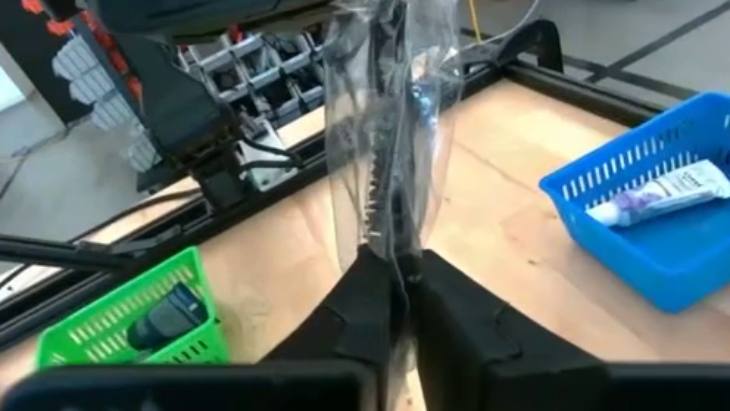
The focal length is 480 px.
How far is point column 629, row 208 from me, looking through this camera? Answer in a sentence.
Point column 629, row 208 has a depth from the camera of 0.34 meters.
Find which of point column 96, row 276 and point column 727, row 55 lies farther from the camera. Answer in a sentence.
Between point column 96, row 276 and point column 727, row 55, the object deeper in the scene is point column 727, row 55.
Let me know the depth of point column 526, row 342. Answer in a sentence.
As far as I can tell, point column 526, row 342 is 0.06 meters from the camera.
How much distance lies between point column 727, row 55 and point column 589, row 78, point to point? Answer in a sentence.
As the crow flies, point column 727, row 55 to point column 589, row 78 is 0.49 meters.
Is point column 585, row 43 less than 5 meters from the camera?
Yep.
